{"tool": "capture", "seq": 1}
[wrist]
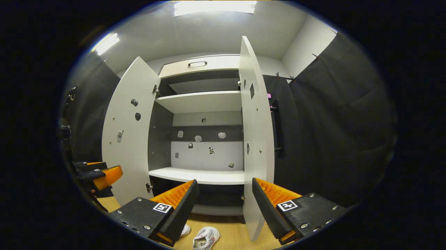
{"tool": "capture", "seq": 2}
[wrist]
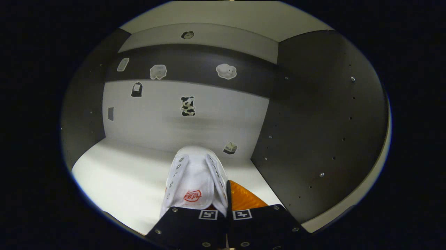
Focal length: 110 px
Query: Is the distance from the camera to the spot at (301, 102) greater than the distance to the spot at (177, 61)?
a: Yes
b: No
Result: b
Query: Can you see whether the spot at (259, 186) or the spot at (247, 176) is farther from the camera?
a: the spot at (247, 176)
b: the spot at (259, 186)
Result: a
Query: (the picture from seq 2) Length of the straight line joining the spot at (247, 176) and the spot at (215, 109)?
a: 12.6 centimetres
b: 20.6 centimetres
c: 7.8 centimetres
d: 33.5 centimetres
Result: b
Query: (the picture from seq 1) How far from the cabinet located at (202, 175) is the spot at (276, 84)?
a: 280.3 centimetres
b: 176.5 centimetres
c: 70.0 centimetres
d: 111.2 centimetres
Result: d
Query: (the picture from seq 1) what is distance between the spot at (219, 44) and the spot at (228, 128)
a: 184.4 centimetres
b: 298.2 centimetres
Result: a
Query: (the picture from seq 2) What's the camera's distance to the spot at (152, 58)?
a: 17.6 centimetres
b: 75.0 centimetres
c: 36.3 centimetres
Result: a
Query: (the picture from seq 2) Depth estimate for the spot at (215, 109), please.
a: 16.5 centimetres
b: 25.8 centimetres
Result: b
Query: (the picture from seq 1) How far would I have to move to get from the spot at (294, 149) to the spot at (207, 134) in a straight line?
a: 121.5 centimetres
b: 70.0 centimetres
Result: b
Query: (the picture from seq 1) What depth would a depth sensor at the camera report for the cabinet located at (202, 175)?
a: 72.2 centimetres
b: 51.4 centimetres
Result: b
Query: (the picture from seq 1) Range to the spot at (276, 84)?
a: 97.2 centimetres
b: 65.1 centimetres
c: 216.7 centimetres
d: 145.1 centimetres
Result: a
